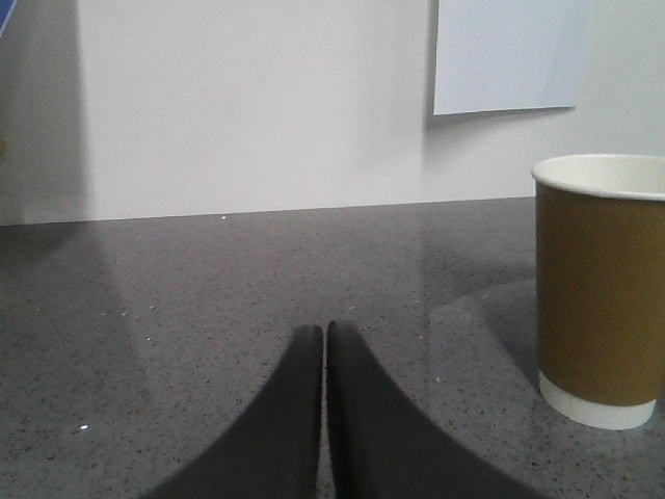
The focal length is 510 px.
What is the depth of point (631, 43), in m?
0.599
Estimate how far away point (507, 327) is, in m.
0.364
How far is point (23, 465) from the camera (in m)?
0.254
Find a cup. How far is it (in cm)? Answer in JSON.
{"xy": [597, 301], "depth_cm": 24.3}
